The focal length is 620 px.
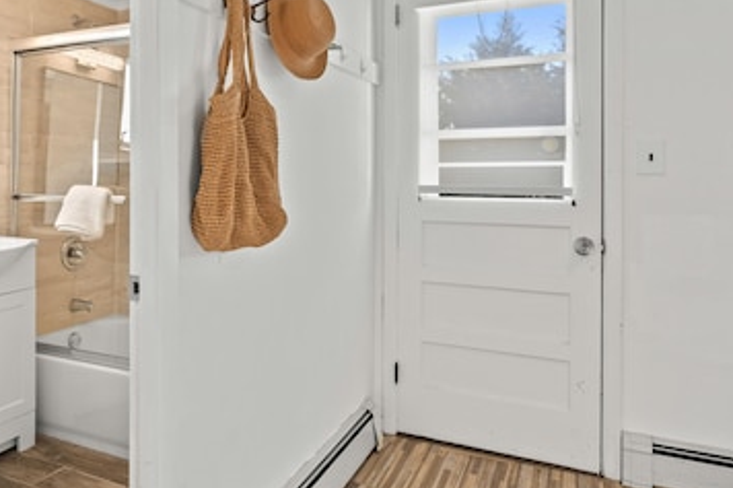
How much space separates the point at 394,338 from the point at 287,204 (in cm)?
112

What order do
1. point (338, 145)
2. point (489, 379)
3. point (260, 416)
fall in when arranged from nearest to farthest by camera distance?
point (260, 416)
point (338, 145)
point (489, 379)

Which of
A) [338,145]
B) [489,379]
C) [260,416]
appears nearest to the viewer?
[260,416]

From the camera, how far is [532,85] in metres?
2.54

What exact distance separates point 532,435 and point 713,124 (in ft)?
4.48

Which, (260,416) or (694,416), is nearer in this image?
(260,416)

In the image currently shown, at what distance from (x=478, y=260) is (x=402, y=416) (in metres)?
0.78

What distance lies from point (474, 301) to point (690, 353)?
77cm

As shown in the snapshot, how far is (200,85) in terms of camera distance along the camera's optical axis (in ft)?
4.84

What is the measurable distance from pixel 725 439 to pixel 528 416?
659 mm

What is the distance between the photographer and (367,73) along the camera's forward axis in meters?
2.54

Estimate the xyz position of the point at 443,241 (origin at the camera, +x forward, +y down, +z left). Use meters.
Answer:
(2.73, -0.02, -0.32)

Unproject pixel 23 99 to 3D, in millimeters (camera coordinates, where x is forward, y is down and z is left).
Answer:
(2722, -682, 1631)

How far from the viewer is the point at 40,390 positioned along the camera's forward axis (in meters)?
2.62

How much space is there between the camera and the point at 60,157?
9.25 ft

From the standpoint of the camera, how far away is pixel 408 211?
2.77 meters

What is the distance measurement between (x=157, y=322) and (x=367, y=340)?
1534mm

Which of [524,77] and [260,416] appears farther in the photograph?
[524,77]

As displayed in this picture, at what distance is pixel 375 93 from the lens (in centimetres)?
271

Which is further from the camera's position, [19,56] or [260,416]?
[19,56]

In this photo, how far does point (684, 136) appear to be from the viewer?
237 cm

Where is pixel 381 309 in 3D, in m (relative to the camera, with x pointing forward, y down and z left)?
(2.85, 0.28, -0.06)

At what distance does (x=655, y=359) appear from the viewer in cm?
251
